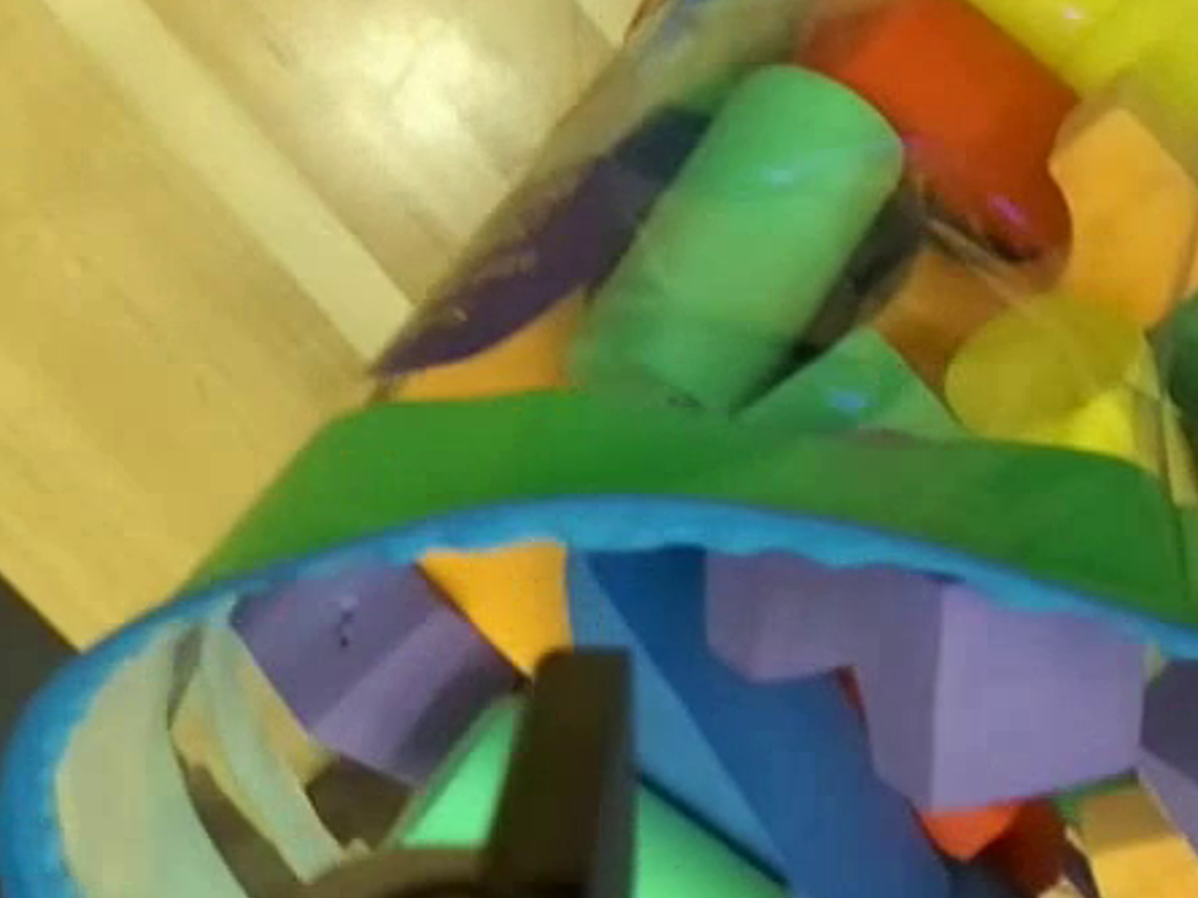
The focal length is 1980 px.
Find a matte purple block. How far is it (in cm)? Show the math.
Position in the image: (999, 686)
Endpoints: (862, 695), (1139, 695)
Apparent size = 1139 - 862 = 277 px
Actual size ≈ 4.2 cm
Depth = focal length * actual size / apparent size = 1980 * 4.2 / 277 = 30.0 cm
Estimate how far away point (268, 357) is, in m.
0.618
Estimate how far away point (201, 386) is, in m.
0.629
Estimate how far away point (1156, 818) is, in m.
0.412
